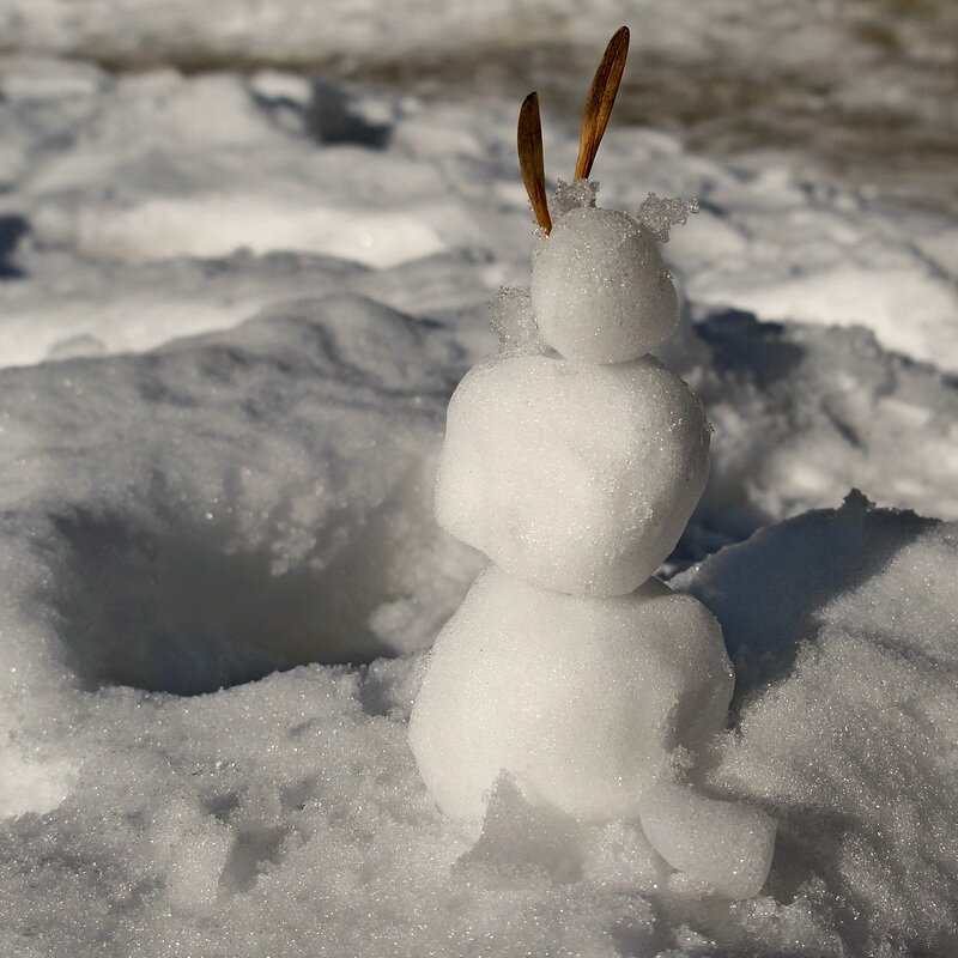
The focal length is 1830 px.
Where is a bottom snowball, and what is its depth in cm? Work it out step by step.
Position in the image: (565, 696)
Endpoints: (410, 727), (728, 662)
Apparent size = sqrt((728 - 410)**2 + (727 - 662)**2) = 325 px
Actual size ~ 8.3 cm
Depth = focal length * actual size / apparent size = 1830 * 8.3 / 325 = 46.7 cm
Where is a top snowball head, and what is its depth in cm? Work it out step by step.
Position in the image: (601, 287)
Endpoints: (569, 211), (631, 359)
Apparent size = sqrt((631 - 569)**2 + (359 - 211)**2) = 160 px
Actual size ~ 3.9 cm
Depth = focal length * actual size / apparent size = 1830 * 3.9 / 160 = 44.6 cm
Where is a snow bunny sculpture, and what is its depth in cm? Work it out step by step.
Position in the image: (583, 543)
Endpoints: (595, 818), (613, 40)
Apparent size = sqrt((613 - 595)**2 + (818 - 40)**2) = 778 px
Actual size ~ 19.6 cm
Depth = focal length * actual size / apparent size = 1830 * 19.6 / 778 = 46.1 cm
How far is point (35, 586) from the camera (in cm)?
57.5
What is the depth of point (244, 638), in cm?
63.7
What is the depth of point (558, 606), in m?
0.472
